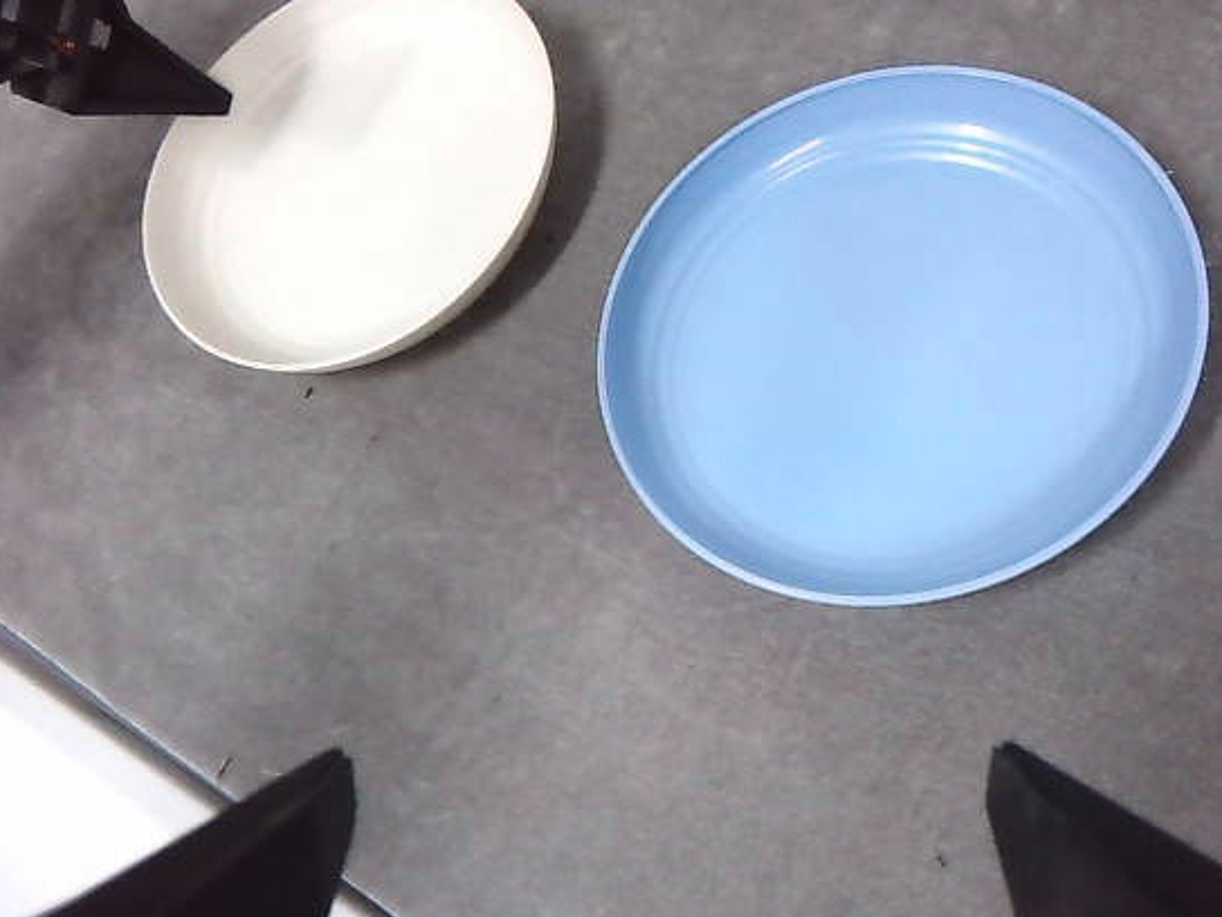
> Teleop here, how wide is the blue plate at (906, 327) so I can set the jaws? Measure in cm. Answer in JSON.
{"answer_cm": 19.8}
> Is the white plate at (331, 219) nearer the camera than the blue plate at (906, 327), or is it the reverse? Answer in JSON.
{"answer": "blue plate"}
